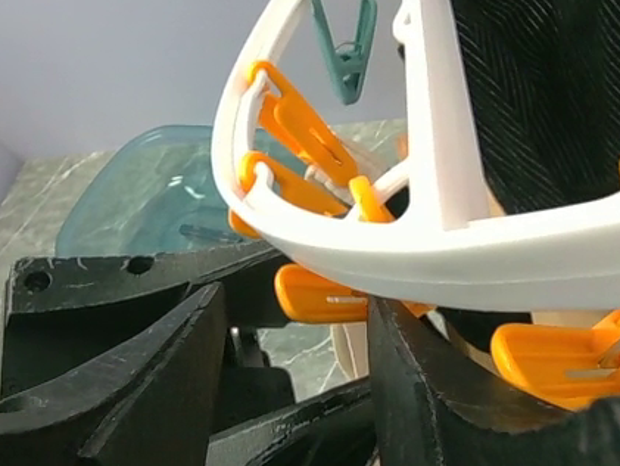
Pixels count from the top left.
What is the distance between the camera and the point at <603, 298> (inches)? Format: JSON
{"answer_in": 4.0}
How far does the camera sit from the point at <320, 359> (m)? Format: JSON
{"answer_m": 0.613}
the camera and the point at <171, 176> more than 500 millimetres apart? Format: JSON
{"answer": true}
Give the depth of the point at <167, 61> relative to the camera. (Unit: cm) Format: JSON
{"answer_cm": 77.2}
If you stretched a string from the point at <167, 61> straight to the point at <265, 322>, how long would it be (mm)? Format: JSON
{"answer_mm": 646}
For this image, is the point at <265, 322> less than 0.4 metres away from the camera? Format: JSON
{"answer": true}
